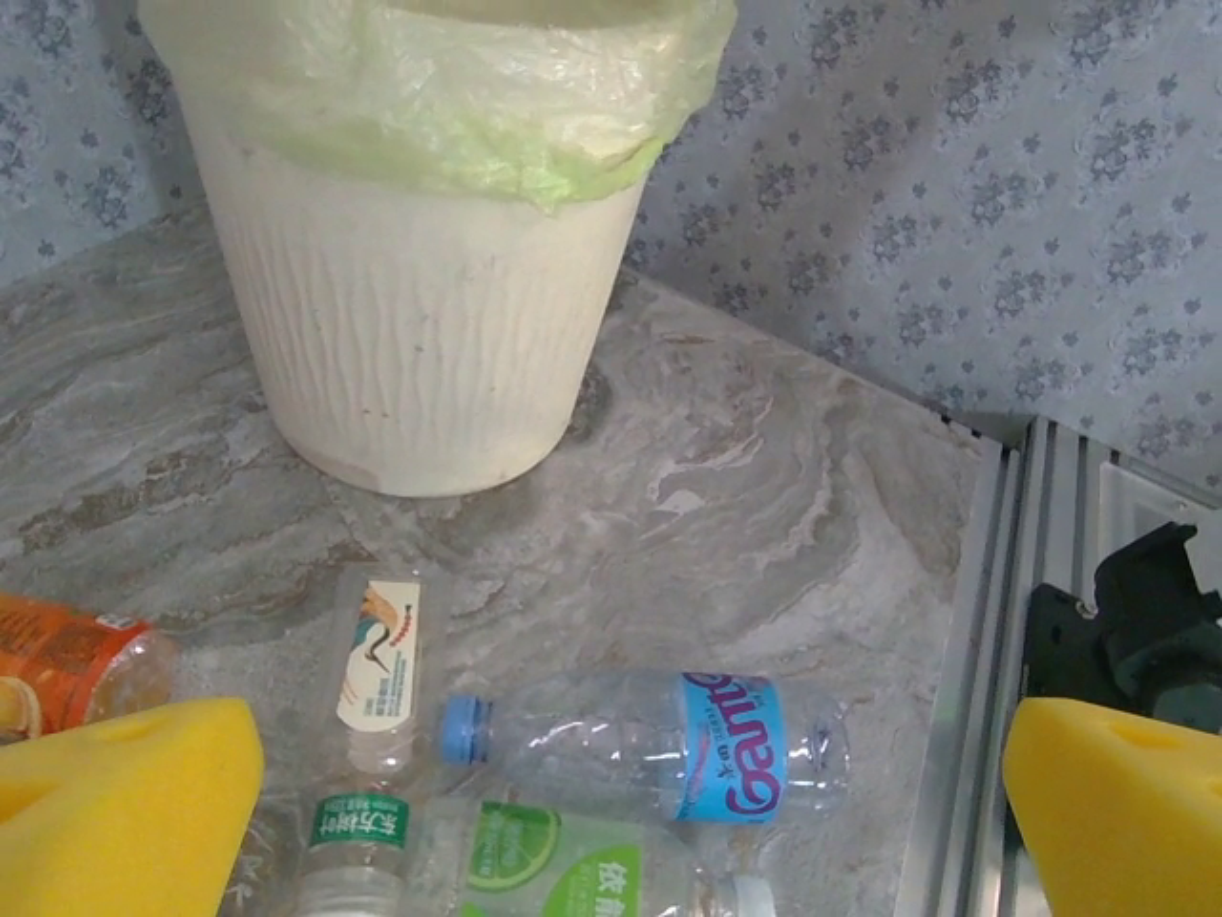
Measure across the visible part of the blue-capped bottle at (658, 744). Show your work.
Actual size: about 19.3 cm
Edges: (441, 733), (845, 755)
Size in pixels = sqrt((845 - 441)^2 + (755 - 733)^2) = 405 px
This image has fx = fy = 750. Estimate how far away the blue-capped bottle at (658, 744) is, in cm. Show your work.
Depth = focal length * actual size / size in pixels = 750 * 19.3 / 405 = 35.7 cm
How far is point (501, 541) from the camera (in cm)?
48.0
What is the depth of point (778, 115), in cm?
64.3
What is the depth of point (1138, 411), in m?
0.656
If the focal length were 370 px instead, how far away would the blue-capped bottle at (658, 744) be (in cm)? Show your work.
Depth = focal length * actual size / size in pixels = 370 * 19.3 / 405 = 17.6 cm
